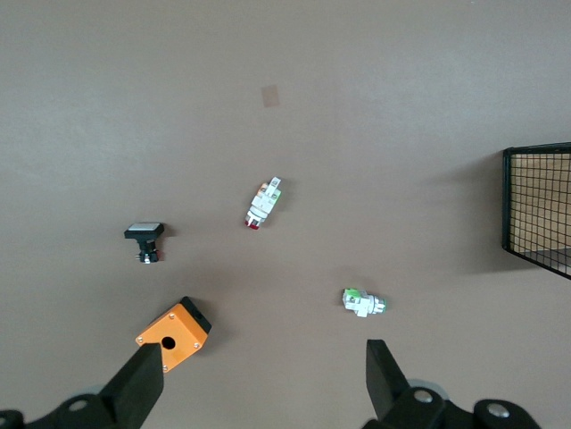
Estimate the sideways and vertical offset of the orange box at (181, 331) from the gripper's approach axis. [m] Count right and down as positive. (-0.149, 0.135)
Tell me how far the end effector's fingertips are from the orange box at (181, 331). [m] 0.392
